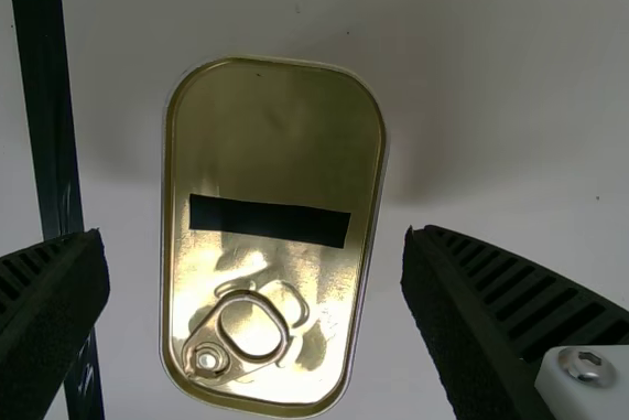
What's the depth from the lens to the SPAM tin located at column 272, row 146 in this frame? around 11.2 centimeters
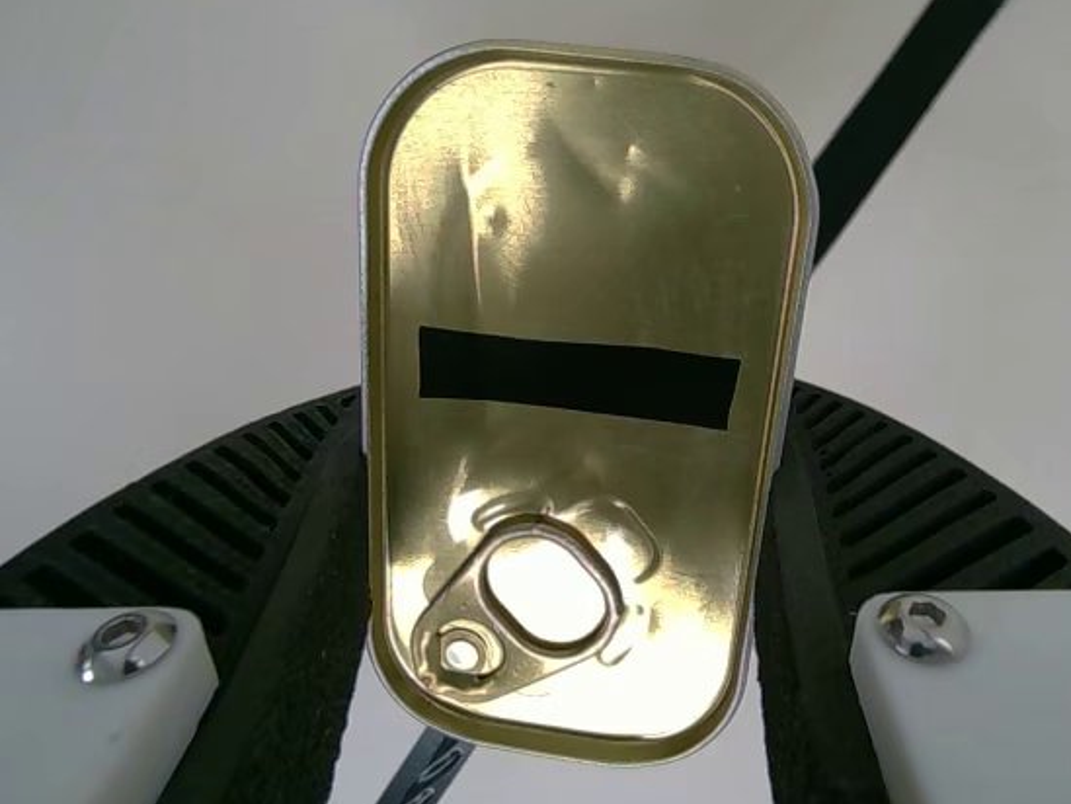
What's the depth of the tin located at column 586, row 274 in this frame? around 9.4 centimeters
